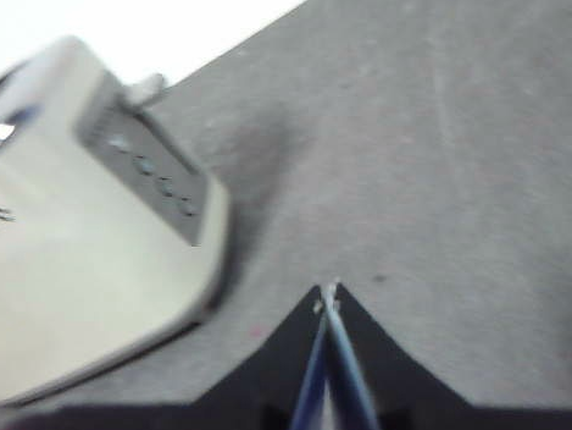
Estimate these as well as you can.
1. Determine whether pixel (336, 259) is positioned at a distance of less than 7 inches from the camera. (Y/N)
N.
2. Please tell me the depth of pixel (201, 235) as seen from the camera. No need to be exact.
15 inches.
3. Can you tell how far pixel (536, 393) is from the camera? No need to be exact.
9 inches.
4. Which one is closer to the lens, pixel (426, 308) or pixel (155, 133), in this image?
Pixel (426, 308).
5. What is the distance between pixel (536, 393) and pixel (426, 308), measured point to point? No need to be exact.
3 inches.
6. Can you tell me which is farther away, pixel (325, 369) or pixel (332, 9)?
Pixel (332, 9).
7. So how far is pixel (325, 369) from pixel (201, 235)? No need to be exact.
11 inches.
